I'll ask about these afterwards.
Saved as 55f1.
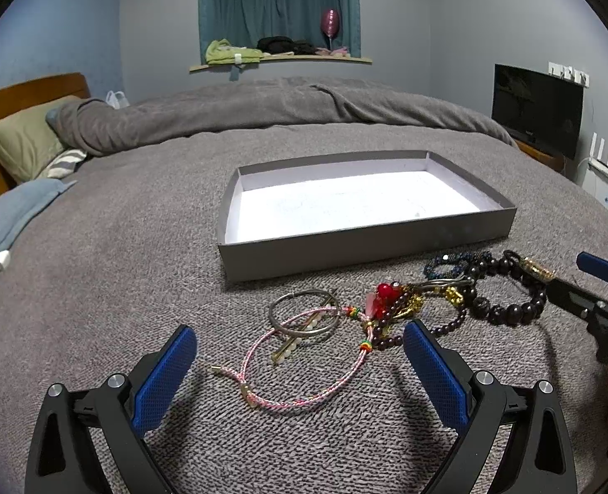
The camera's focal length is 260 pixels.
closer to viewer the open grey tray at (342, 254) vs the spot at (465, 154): open grey tray at (342, 254)
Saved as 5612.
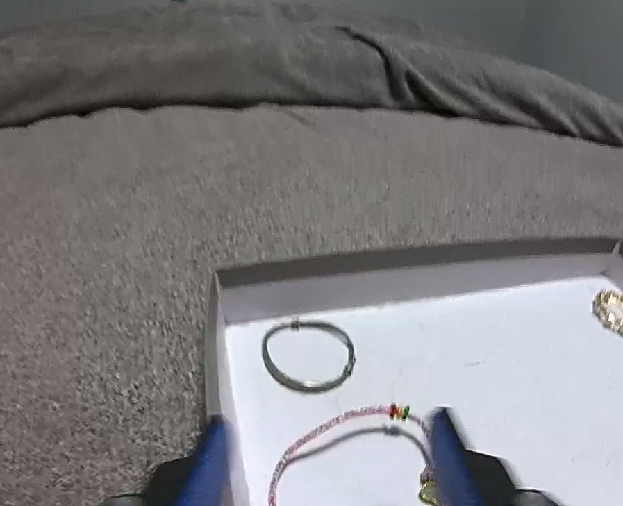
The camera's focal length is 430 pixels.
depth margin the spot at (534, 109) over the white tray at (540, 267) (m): 0.410
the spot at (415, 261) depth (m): 0.234
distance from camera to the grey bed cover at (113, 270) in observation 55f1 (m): 0.209
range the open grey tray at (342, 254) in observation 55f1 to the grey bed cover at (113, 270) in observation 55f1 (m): 0.224
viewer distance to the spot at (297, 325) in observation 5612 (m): 0.223
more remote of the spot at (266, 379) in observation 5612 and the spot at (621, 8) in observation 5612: spot at (621, 8) in observation 5612
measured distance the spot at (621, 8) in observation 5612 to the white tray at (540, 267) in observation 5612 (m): 1.967
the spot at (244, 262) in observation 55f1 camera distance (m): 0.181
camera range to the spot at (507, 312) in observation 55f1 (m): 0.132
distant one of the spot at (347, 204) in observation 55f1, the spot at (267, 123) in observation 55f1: spot at (267, 123) in observation 55f1
